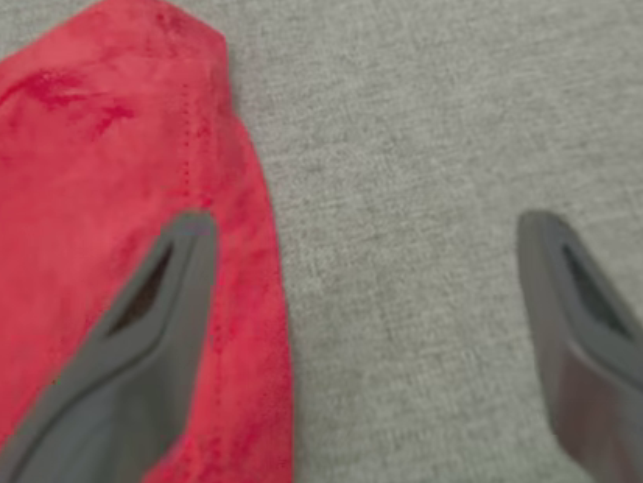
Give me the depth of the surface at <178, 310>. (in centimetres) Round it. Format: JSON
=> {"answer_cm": 9}
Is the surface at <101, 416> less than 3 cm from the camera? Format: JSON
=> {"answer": false}
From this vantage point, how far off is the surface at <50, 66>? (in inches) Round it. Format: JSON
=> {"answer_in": 7}
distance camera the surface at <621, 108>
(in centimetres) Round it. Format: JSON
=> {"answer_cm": 16}
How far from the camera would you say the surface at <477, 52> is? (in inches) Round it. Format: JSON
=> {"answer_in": 7}
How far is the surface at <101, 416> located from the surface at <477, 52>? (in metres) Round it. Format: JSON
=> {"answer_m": 0.13}
